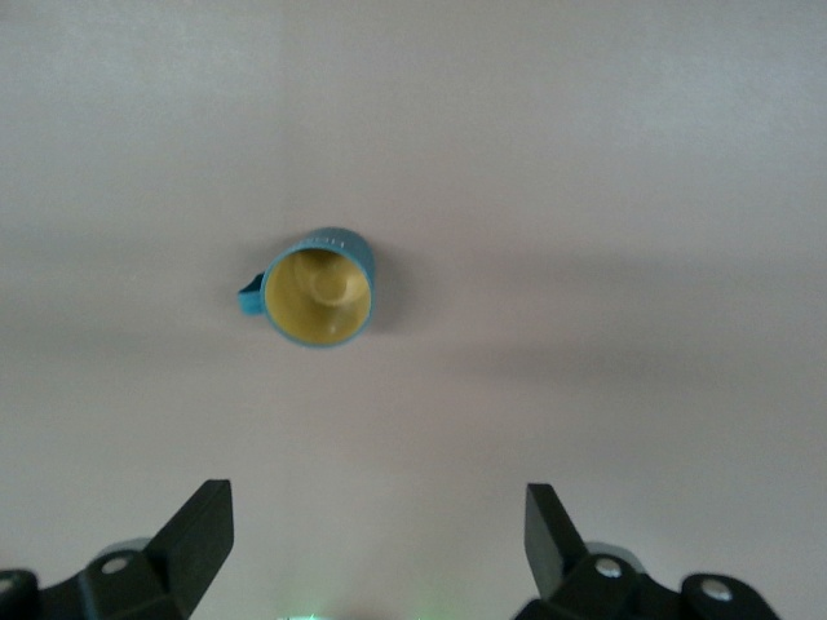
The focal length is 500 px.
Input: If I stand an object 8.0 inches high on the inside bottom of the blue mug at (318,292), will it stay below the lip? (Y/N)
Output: N
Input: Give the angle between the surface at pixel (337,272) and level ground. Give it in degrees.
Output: 1
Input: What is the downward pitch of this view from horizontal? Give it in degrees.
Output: 72
